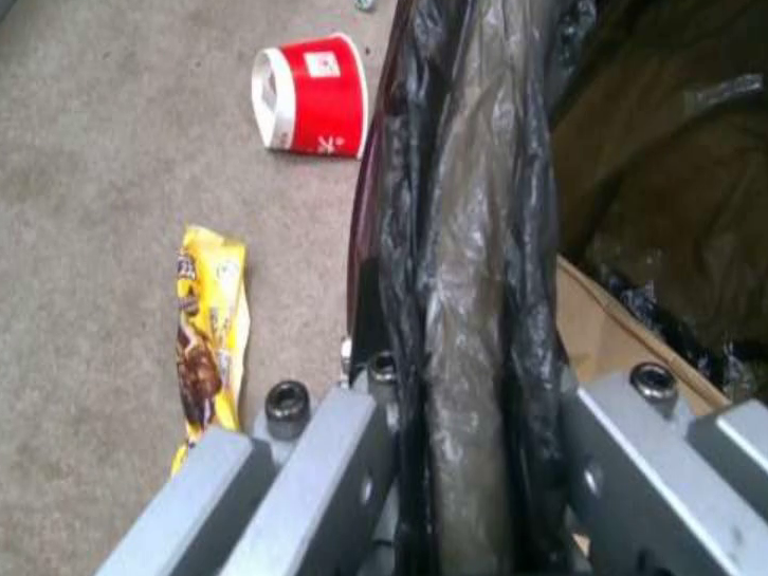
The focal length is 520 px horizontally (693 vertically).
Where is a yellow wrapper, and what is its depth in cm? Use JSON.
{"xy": [213, 330], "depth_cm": 48.1}
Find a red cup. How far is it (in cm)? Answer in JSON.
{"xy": [308, 85], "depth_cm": 58.2}
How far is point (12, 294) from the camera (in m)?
0.492
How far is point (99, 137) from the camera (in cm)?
62.1
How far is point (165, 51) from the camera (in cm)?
72.8
